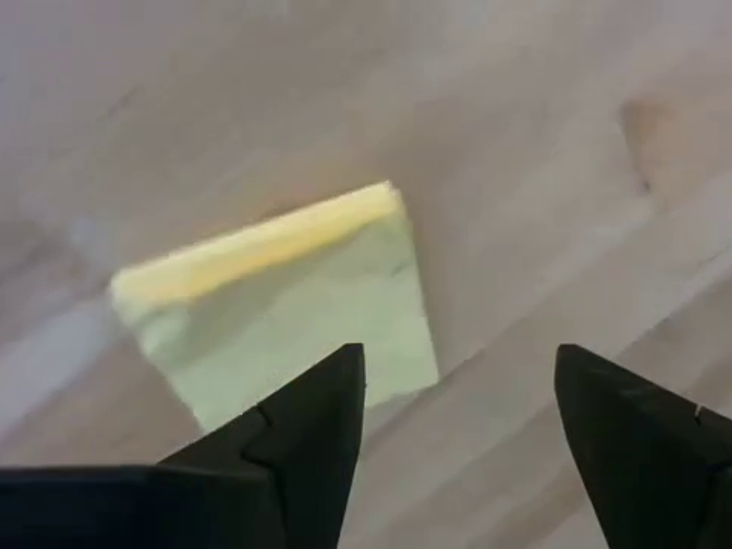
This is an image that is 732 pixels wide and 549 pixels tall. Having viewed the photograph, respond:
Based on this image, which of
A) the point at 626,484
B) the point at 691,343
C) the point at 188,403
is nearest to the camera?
the point at 626,484

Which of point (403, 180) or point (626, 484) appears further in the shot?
point (403, 180)

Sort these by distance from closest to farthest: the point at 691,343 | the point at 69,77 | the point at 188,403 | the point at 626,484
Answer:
the point at 626,484 < the point at 69,77 < the point at 188,403 < the point at 691,343

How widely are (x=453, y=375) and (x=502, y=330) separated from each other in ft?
0.079

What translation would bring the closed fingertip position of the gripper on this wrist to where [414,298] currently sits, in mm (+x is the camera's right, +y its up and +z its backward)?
(-6, 13, -49)

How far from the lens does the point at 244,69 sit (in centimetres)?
11.8

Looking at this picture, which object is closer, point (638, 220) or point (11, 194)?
point (11, 194)

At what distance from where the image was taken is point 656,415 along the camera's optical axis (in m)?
0.067

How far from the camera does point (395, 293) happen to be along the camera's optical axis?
154 mm

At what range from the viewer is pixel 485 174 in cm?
14.2

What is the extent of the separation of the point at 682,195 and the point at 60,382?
0.202 m

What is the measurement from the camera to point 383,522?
204 millimetres

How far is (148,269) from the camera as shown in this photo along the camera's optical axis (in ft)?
0.446

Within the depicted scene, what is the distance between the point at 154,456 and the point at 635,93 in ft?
0.611

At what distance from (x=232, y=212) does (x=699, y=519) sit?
11.7 centimetres

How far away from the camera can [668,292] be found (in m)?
0.178

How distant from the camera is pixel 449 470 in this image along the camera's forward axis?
0.198 meters

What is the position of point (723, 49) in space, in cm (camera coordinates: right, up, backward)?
(10.8, 6.8, -13.8)

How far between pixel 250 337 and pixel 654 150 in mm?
139

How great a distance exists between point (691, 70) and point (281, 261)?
135 mm

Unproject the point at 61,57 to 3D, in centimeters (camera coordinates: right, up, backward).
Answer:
(-6.4, 4.6, -11.1)

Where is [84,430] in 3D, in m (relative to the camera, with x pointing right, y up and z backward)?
(-0.083, -0.046, -0.154)

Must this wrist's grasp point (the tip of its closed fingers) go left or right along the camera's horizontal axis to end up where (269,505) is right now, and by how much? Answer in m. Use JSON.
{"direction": "left", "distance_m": 0.032}

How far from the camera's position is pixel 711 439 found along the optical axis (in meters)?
0.060

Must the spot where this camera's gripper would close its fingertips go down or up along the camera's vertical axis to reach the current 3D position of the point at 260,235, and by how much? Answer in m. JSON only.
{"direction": "up", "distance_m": 0.030}

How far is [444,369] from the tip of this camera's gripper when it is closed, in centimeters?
6.7

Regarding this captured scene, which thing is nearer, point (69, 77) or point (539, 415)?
point (69, 77)
